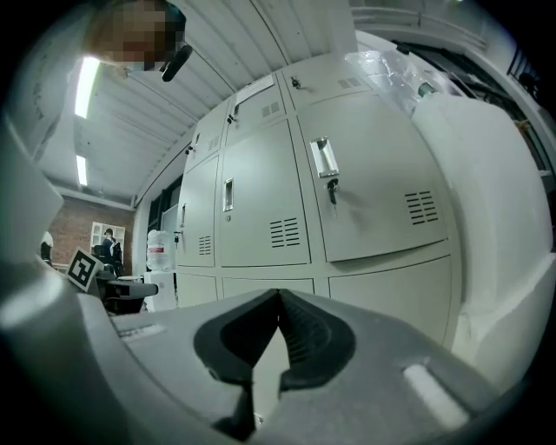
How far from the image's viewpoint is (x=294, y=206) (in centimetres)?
29.8

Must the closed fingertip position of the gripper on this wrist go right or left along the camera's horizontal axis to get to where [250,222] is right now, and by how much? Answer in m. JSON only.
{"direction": "left", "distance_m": 0.067}

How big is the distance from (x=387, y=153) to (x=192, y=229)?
0.648 m

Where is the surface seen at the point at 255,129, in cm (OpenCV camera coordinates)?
(-8.1, -32.6, 40.5)

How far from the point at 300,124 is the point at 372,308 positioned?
1.582ft

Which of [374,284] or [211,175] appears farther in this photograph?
[211,175]

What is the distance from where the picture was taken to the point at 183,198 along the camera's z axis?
1.773ft

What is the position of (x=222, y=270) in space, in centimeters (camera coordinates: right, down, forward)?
(-16.6, 14.5, 35.9)

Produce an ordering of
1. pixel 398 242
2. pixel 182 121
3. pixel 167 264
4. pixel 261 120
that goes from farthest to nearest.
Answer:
pixel 182 121 > pixel 167 264 > pixel 261 120 > pixel 398 242

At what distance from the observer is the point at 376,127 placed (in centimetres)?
23.0

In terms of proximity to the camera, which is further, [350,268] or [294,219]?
[294,219]

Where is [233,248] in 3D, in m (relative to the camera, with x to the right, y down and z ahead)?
(-0.128, 0.074, 0.355)

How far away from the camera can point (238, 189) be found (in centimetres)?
38.3

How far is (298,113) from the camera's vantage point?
337mm

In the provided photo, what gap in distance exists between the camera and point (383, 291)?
0.191 metres

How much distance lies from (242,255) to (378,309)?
1.096 ft

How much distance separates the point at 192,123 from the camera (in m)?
1.539

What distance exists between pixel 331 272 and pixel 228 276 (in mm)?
278

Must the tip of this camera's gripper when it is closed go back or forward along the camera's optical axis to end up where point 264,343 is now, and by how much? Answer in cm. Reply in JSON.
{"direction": "back", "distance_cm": 2.9}

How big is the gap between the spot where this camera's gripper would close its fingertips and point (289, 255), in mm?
181

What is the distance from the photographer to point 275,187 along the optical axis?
0.328 m

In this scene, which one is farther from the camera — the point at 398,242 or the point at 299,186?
the point at 299,186

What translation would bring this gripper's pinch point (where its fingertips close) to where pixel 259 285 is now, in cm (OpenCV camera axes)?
(-4.0, 10.3, 19.4)

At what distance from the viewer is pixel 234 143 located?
44.0 centimetres

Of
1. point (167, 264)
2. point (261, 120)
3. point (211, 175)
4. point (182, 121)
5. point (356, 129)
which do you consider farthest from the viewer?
point (182, 121)

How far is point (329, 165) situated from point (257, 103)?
46.7 cm

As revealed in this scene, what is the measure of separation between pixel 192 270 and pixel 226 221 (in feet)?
0.831
